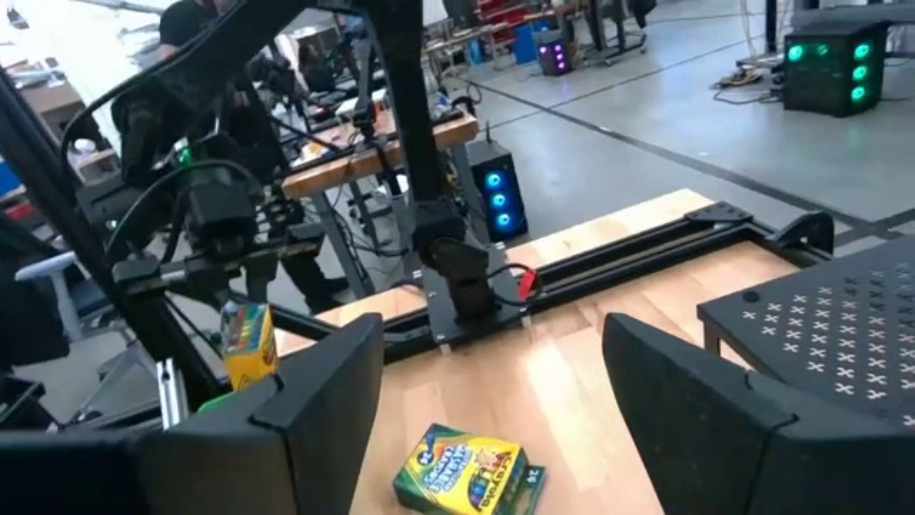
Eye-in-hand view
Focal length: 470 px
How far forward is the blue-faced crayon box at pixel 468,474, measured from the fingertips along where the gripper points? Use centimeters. 20.2
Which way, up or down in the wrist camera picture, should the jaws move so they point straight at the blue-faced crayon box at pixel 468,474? down
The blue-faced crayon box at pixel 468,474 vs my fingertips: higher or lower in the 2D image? lower
